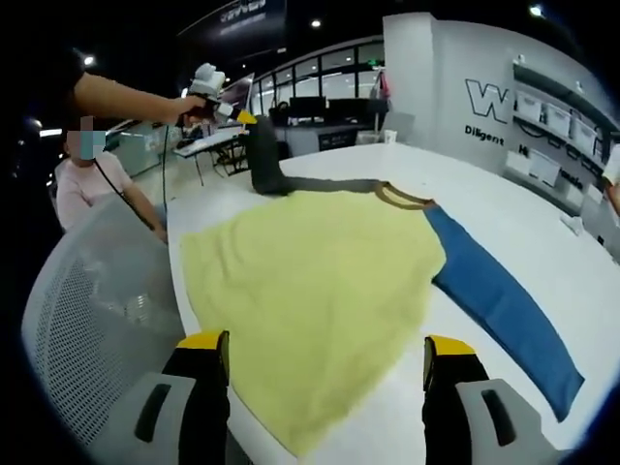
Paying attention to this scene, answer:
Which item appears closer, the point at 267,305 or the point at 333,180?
the point at 267,305

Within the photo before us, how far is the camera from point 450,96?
1.646 m

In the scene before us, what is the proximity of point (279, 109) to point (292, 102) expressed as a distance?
35.0 cm

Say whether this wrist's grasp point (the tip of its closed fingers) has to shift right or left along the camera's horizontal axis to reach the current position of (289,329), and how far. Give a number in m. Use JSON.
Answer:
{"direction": "left", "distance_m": 0.042}

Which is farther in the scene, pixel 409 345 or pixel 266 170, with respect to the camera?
pixel 266 170

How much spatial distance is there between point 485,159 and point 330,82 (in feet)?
11.133

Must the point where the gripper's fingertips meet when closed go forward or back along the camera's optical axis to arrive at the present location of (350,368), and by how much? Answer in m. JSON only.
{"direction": "forward", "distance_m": 0.022}

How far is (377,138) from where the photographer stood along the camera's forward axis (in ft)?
7.207

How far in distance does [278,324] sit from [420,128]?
8.679 ft

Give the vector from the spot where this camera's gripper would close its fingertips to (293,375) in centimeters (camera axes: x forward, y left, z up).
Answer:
(1.9, 3.5, -5.7)

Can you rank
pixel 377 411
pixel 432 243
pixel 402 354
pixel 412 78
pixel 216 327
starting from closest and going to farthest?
pixel 377 411
pixel 402 354
pixel 216 327
pixel 432 243
pixel 412 78

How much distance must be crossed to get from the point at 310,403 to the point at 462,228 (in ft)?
1.163

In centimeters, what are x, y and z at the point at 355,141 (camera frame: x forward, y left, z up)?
(236.4, -42.9, 127.9)

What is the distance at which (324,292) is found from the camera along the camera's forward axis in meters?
0.223

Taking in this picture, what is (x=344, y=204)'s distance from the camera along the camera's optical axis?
0.385 meters

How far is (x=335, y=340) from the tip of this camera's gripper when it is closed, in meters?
0.058

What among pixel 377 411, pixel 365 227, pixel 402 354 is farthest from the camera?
pixel 365 227

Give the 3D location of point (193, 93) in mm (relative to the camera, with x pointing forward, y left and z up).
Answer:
(283, 271, 316)

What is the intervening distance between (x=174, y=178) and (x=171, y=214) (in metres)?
3.981

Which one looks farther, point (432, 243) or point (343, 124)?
point (343, 124)

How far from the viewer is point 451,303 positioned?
195 mm

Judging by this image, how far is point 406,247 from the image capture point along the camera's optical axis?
27.5 cm

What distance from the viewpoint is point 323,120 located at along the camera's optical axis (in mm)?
2553

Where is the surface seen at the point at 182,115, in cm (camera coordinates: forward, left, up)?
(30.4, 30.0, 27.5)

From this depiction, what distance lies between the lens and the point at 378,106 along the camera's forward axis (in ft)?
6.948

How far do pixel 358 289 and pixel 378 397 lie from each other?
121 mm

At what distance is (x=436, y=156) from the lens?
0.826m
